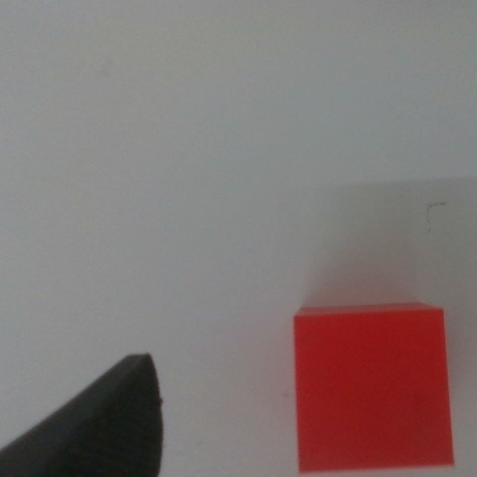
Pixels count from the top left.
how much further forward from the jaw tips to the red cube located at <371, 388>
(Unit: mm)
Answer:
61
